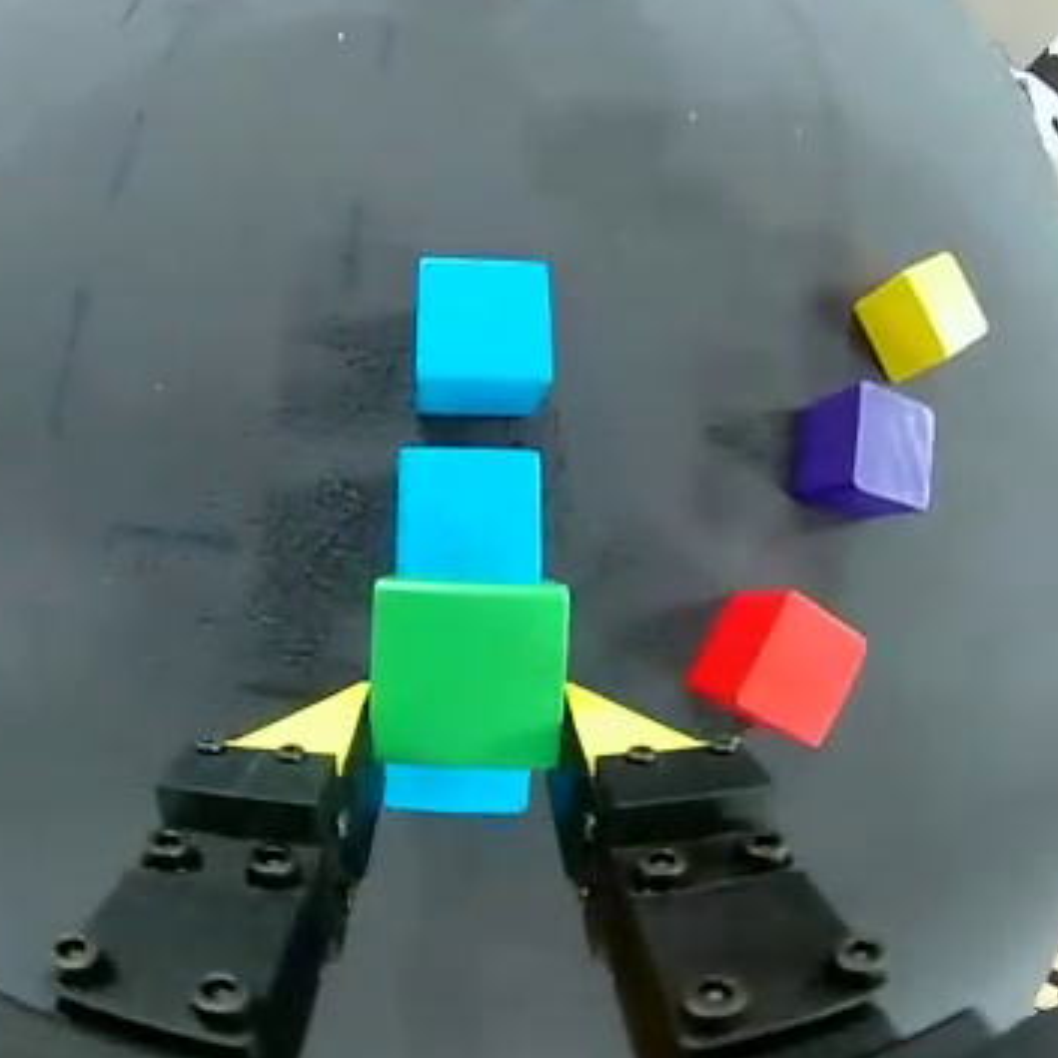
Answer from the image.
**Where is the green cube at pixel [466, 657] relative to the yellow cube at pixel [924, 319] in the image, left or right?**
left

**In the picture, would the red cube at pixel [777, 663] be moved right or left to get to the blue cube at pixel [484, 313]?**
left

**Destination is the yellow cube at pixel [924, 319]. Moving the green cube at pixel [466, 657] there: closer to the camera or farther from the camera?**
farther

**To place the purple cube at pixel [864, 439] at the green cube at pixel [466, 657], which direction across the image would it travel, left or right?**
left

